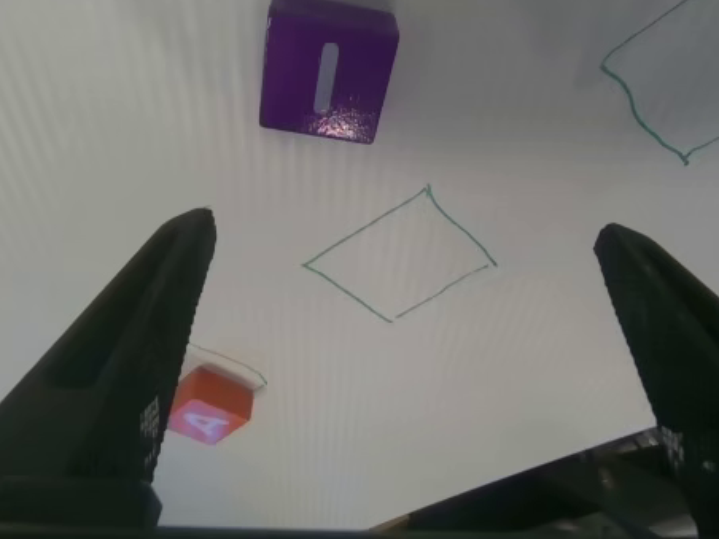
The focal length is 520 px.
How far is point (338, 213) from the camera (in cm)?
16.9
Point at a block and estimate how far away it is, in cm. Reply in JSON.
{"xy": [331, 38], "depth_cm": 11.6}
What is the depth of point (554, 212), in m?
0.171
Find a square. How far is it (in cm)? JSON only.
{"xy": [409, 255], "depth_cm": 18.2}
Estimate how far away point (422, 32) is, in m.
0.131
